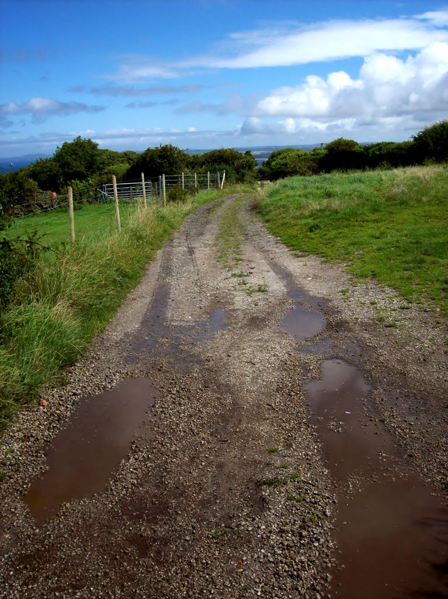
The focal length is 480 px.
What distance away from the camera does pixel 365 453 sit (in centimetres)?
441

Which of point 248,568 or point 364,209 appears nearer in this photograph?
point 248,568

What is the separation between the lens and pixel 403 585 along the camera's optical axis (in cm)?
310

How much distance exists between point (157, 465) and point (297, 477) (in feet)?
4.06

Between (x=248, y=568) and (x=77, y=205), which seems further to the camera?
(x=77, y=205)

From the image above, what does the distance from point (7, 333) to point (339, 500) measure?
4487mm

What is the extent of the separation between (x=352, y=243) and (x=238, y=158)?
116 ft

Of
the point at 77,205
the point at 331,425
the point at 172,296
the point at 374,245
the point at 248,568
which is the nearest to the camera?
the point at 248,568

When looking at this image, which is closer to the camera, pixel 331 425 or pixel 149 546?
pixel 149 546

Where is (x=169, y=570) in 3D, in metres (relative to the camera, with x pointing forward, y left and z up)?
(3.21, 0.36, -1.81)

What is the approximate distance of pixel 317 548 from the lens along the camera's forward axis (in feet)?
11.0

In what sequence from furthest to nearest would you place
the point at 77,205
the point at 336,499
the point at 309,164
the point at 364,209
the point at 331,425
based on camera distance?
the point at 309,164 → the point at 77,205 → the point at 364,209 → the point at 331,425 → the point at 336,499

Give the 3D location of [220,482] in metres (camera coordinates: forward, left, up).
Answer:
(4.06, 0.03, -1.54)

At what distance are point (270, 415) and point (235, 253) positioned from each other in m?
8.88

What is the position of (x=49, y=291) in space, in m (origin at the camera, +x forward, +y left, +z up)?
(7.68, 2.79, 0.14)

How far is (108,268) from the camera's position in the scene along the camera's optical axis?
401 inches

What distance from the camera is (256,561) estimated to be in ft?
10.7

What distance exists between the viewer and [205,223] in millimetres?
19969

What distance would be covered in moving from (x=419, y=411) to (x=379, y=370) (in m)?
1.00

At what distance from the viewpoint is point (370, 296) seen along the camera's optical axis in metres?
8.82

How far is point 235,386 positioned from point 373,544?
2575mm

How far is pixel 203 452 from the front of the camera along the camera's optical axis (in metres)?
4.48

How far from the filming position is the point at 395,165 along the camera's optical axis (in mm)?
36156
